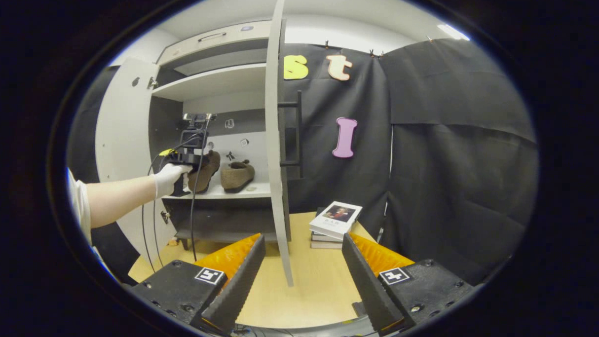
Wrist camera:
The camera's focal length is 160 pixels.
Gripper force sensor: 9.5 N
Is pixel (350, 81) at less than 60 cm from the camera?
Nope
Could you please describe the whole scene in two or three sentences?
A wide, round camera view shows an open cabinet with brown shoes on a shelf, and a gloved hand holding a black device with cables near them. A small stack of books rests on the light wooden surface beside the cabinet, in front of dark curtains decorated with colourful cut-outs. Two gripper fingers with orange parts reach in from the bottom of the view.
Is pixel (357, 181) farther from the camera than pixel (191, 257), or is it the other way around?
pixel (357, 181)
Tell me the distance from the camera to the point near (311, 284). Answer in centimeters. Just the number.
38.8
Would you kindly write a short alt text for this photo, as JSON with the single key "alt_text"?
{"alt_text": "Gripper's view of an open cabinet, a gloved hand holding a device, and a stack of books"}
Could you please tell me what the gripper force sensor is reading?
It reads 9.5 N.
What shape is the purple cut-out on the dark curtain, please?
It is shaped like a capital letter I.
